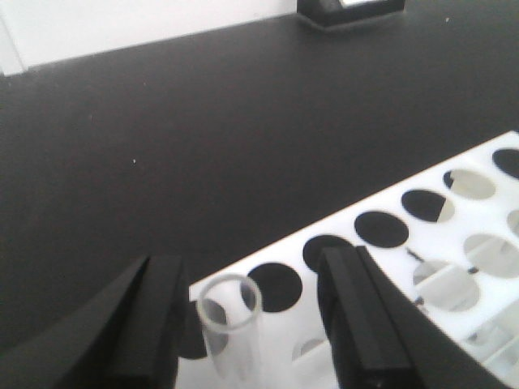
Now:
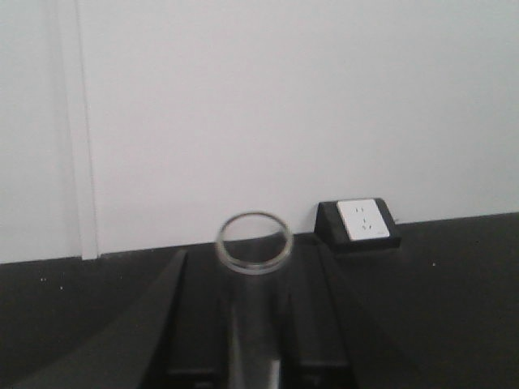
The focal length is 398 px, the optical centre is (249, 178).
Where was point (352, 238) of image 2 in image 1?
[344, 4]
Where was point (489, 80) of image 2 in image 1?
out of view
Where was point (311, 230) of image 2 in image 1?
[293, 10]
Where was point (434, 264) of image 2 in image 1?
[447, 19]
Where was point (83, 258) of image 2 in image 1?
[6, 72]
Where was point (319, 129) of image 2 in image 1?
out of view
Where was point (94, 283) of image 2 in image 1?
[23, 96]
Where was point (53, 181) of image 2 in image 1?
out of view
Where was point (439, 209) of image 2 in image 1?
out of view
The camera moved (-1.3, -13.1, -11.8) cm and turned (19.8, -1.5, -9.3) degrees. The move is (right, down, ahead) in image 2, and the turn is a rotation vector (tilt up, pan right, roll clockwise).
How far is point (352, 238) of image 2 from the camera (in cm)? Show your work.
Match in image 1: (344, 4)
Lens distortion: small
Without the rotation = (344, 4) rotated by (-19.8, 1.5, 9.3) degrees = (362, 167)
Disparity in y = 167 - 238 = -71 px
Pixels from centre = 167 - 178 = -11 px
Depth = (focal length × move down - pixels from centre × move ahead) / disparity = (398 × (-13.1) - (-11) × (-11.8)) / (-71) = (-5213.8 - 129.8) / (-71) = -5343.6 / (-71) = 75.3 cm
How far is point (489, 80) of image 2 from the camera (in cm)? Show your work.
Match in image 1: out of view, so can't triangulate
Estimated depth ≈ 82.0 cm
